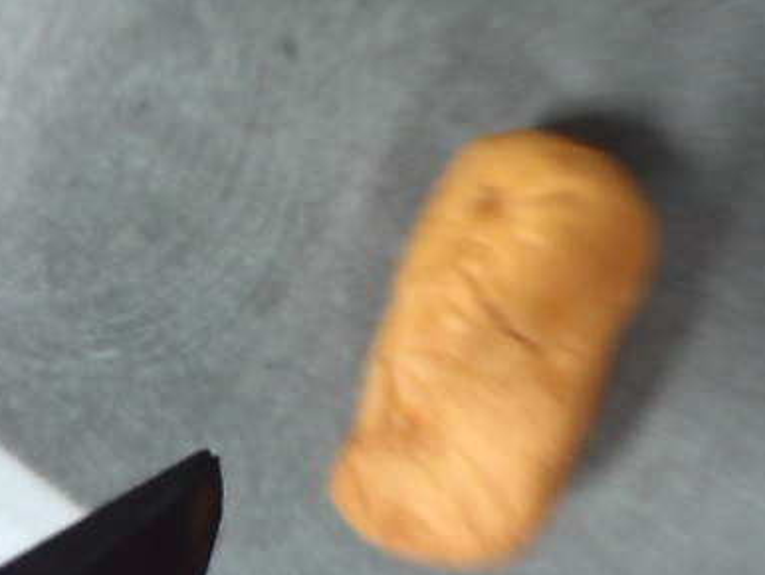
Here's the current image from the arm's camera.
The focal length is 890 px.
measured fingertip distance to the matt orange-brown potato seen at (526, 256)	5.2 centimeters.
